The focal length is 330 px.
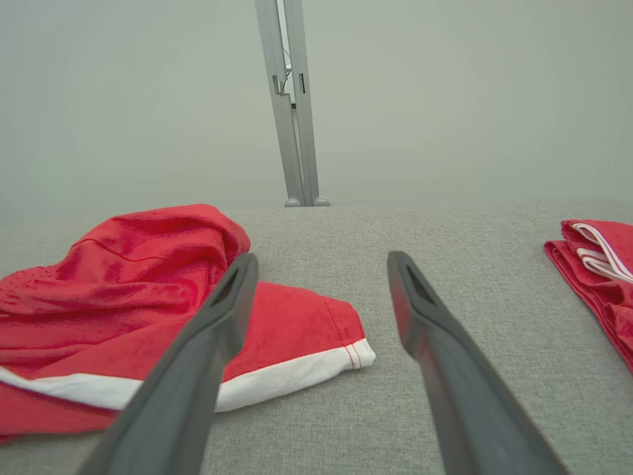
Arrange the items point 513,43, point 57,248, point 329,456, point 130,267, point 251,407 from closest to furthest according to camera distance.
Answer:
point 329,456, point 251,407, point 130,267, point 57,248, point 513,43

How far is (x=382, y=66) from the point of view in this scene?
1.943ft

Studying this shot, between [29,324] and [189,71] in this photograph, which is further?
[189,71]

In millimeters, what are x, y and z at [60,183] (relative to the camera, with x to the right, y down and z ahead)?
(-671, -143, 825)

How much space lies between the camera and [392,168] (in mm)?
695

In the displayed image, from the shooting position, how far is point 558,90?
57.4cm

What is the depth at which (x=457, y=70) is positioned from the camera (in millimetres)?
579

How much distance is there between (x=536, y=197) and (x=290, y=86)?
1.827 ft

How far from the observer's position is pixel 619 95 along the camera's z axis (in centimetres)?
56.4

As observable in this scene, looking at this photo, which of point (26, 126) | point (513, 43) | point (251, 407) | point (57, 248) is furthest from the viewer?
point (26, 126)

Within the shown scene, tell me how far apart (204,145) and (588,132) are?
77.1 cm

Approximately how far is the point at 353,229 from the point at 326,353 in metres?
0.189

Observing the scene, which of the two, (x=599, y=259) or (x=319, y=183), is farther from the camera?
(x=319, y=183)

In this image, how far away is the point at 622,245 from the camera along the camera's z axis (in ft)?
0.882

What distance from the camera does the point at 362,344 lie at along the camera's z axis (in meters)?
0.217

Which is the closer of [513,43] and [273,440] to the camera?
[273,440]

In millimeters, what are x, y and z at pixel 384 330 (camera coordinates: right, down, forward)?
(51, 70, 247)

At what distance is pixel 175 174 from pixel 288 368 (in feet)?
2.266

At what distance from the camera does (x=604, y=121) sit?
1.935ft

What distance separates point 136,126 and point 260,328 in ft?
2.278

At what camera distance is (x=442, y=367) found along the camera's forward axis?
0.230 ft

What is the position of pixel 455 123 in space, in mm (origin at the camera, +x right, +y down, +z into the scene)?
(268, -220, 627)

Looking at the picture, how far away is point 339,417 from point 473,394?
157 mm
